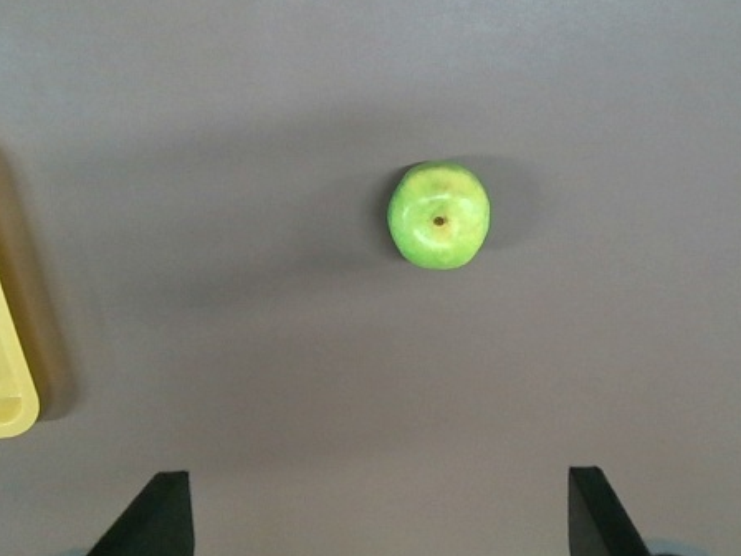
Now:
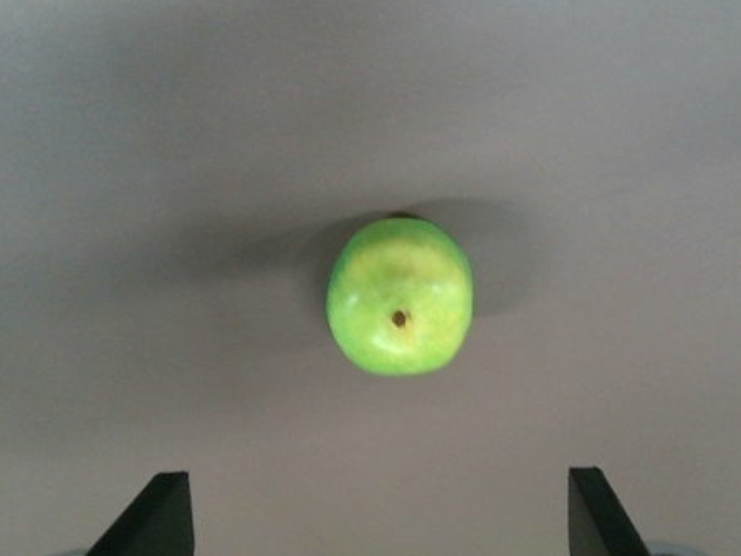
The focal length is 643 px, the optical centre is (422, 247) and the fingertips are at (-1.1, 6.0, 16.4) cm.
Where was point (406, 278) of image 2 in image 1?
[445, 190]
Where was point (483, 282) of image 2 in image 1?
[497, 219]
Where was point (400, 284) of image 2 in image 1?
[441, 194]
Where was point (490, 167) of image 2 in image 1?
[506, 132]
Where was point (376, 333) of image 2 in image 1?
[422, 230]
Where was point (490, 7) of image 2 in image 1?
[509, 23]
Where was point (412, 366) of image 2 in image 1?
[447, 257]
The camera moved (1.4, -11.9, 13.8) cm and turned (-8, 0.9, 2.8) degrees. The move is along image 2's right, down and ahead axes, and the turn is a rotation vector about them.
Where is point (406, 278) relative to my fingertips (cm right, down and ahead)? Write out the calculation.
In image 1: (445, 190)
Lens distortion: small
With the camera's turn undone = (445, 190) rotated by (8, -0.9, -2.8) degrees = (430, 97)
Parallax in y = 97 - 278 = -181 px
Pixels from centre = 97 - 247 = -150 px
Depth = (focal length * move down - pixels from centre * move ahead) / parallax = (643 * (-11.9) - (-150) * 13.8) / (-181) = (-7651.7 - (-2070)) / (-181) = -5581.7 / (-181) = 30.8 cm
Right of the camera = (x - centre x) * depth / focal length = (406 - 422) * 30.8 / 643 = -0.8 cm
Down from the camera = (y - centre y) * depth / focal length = (278 - 247) * 30.8 / 643 = 1.5 cm
From the fingertips = (right, down, depth) - fingertips = (-0.8, 1.5, 30.8) - (-1.1, 6.0, 16.4) = (0.3, -4.5, 14.4) cm
Would the fingertips close on that exact spot? no
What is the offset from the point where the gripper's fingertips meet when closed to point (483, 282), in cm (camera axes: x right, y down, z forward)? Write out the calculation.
In image 1: (497, 219)
Lens distortion: small
With the camera's turn undone = (497, 219) rotated by (8, -0.9, -2.8) degrees = (484, 125)
Parallax in y = 125 - 282 = -157 px
Pixels from centre = 125 - 247 = -122 px
Depth = (focal length * move down - pixels from centre * move ahead) / parallax = (643 * (-11.9) - (-122) * 13.8) / (-157) = (-7651.7 - (-1683.6)) / (-157) = -5968.1 / (-157) = 38.0 cm
Right of the camera = (x - centre x) * depth / focal length = (483 - 422) * 38.0 / 643 = 3.6 cm
Down from the camera = (y - centre y) * depth / focal length = (282 - 247) * 38.0 / 643 = 2.1 cm
From the fingertips = (right, down, depth) - fingertips = (3.6, 2.1, 38.0) - (-1.1, 6.0, 16.4) = (4.7, -3.9, 21.6) cm
Would the fingertips close on that exact spot? no
